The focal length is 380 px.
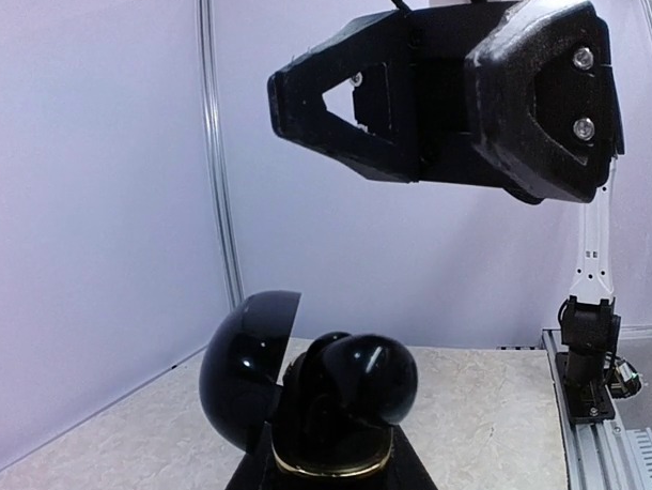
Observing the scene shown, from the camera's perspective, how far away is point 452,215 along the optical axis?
0.715 metres

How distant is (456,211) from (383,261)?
18.9 cm

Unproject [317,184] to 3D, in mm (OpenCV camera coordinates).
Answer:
(-17, -132, 821)

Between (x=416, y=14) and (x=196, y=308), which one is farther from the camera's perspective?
(x=196, y=308)

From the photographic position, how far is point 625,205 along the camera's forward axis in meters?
0.563

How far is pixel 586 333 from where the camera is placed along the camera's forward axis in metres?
0.422

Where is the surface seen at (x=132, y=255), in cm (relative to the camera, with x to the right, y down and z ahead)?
(-38.4, 1.9, 68.1)

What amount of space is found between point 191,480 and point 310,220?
59.0 centimetres

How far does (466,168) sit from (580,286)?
433 mm

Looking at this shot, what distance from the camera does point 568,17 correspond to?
0.072 meters

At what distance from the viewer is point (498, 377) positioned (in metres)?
0.551

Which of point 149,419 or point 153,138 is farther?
point 153,138

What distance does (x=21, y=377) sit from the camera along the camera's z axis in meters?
0.444

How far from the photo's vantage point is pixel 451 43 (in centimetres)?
11.5

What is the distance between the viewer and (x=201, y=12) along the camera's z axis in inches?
32.66

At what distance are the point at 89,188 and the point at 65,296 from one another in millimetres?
199

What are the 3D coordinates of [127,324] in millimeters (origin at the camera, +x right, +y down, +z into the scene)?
(-390, 156, 662)

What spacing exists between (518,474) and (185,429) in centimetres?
46.3

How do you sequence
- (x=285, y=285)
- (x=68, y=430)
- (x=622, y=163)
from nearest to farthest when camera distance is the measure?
(x=68, y=430), (x=622, y=163), (x=285, y=285)

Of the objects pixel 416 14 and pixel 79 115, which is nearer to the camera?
pixel 416 14

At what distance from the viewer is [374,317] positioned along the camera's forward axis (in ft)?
2.716

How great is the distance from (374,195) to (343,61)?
2.248ft

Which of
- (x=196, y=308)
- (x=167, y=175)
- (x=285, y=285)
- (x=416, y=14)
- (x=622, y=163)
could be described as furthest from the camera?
(x=285, y=285)
